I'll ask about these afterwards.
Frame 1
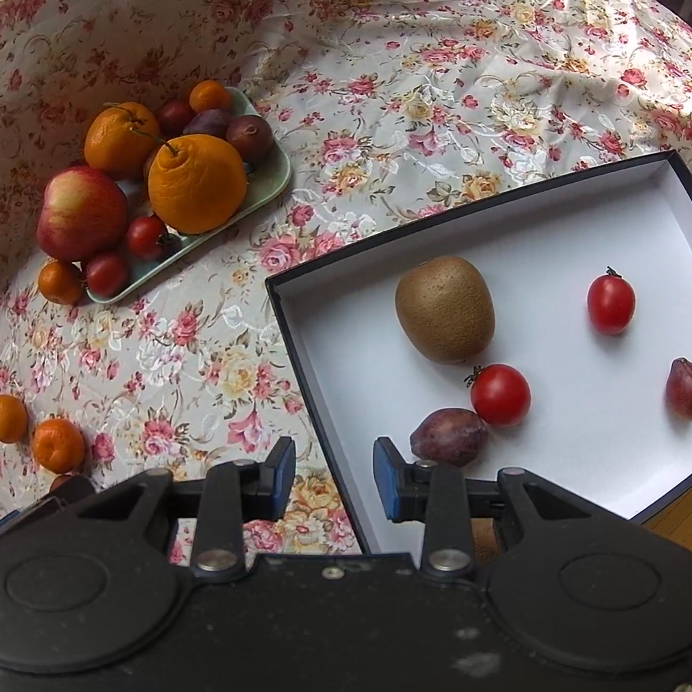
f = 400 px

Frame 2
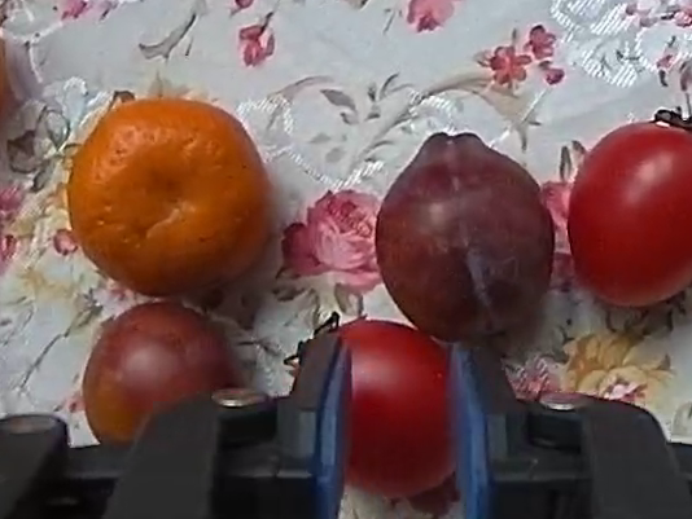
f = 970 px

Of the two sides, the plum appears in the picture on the right.
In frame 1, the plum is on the left.
